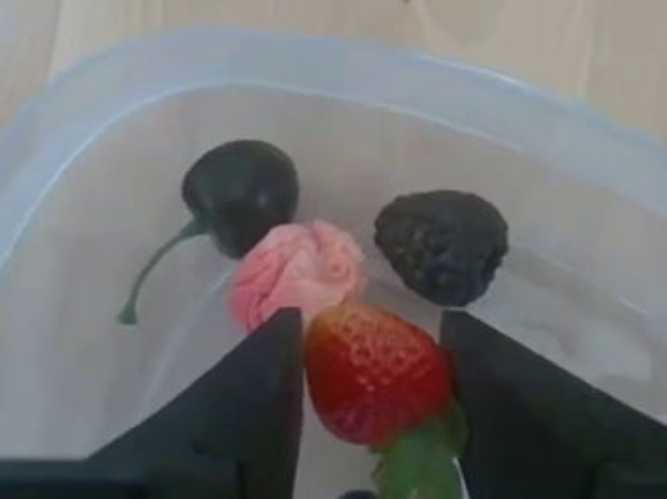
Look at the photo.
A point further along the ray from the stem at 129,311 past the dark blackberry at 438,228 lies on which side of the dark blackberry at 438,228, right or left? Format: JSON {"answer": "right"}
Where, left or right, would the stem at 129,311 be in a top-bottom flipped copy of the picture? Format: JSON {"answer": "left"}
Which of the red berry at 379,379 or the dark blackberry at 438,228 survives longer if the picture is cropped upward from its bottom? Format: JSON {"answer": "the dark blackberry"}
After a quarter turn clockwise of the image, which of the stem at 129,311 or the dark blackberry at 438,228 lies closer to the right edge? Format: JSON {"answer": "the dark blackberry"}
